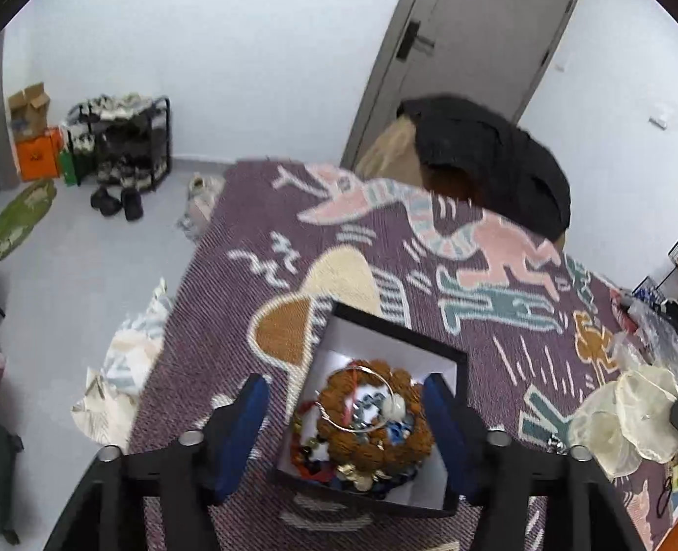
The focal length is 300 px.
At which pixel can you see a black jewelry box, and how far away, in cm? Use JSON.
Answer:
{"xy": [459, 366], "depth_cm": 19.6}

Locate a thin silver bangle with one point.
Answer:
[383,381]

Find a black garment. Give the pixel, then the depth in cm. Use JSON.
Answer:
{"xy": [488, 164], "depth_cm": 56.8}

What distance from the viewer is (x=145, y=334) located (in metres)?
0.41

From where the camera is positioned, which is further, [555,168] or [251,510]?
[555,168]

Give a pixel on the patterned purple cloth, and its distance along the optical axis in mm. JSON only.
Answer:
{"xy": [253, 312], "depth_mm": 241}

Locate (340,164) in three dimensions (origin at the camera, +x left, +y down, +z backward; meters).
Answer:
(-0.010, -0.639, -1.663)

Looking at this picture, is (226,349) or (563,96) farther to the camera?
(563,96)

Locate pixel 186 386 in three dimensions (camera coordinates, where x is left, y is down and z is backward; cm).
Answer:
(10.3, 7.3, -17.5)

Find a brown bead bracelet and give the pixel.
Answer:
(375, 449)

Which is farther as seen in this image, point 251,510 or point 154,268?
point 154,268

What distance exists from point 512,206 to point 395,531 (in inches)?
25.60

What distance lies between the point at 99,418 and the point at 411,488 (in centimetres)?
46.3

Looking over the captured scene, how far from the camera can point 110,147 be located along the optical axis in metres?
1.17

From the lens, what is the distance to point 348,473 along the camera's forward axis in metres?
0.16

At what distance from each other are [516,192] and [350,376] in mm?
604

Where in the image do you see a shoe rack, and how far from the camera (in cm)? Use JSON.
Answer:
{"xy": [120, 150], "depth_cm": 120.7}

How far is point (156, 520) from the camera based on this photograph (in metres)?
0.11

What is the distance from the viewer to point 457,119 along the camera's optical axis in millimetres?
550

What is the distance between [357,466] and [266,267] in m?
0.19

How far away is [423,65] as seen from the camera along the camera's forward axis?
4.006ft

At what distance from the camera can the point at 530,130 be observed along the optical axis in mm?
1293

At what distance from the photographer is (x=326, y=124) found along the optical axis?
4.884 ft
